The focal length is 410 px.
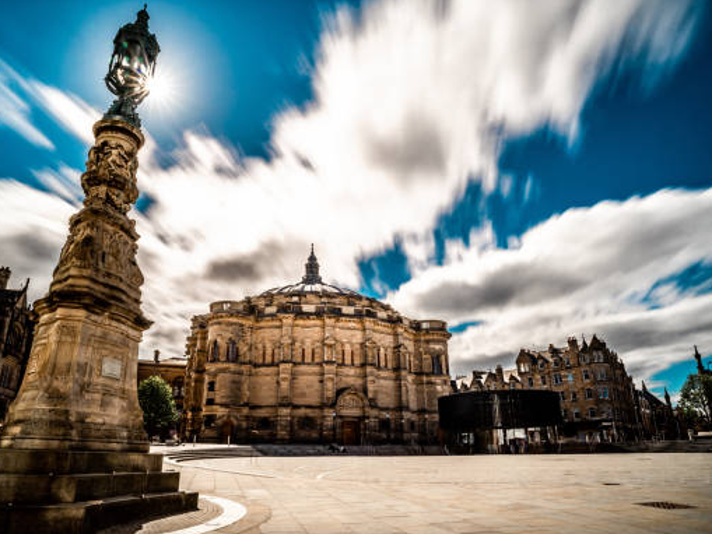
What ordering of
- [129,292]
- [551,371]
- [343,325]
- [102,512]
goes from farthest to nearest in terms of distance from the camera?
[551,371] > [343,325] > [129,292] > [102,512]

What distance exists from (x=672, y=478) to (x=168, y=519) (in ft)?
52.2

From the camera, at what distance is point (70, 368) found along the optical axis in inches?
286

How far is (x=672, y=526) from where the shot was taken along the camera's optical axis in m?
6.76

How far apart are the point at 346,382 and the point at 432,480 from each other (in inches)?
1472

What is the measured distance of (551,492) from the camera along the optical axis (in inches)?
429

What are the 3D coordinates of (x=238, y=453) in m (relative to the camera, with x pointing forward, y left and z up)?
(33.38, 9.61, -15.21)

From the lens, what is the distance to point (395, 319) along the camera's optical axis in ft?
190

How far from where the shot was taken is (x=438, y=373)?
2360 inches

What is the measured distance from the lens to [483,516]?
746 cm

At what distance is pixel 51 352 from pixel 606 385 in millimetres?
75477

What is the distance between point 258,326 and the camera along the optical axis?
51.7 metres

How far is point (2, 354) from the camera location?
3631 centimetres

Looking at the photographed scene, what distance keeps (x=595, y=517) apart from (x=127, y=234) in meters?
10.8

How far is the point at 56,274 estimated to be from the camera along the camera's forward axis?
26.7 ft

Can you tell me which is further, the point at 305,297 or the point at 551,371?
the point at 551,371

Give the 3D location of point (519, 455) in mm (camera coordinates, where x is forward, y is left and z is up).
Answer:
(39713, -15068, -17487)

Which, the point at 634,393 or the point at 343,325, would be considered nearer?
the point at 343,325

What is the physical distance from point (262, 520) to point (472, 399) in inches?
1667

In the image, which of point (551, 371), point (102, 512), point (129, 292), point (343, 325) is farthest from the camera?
point (551, 371)

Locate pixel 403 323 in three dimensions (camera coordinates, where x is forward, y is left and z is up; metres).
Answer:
(59.46, -6.61, -8.10)

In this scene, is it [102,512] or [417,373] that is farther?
[417,373]

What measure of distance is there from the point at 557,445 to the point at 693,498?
38.3 meters
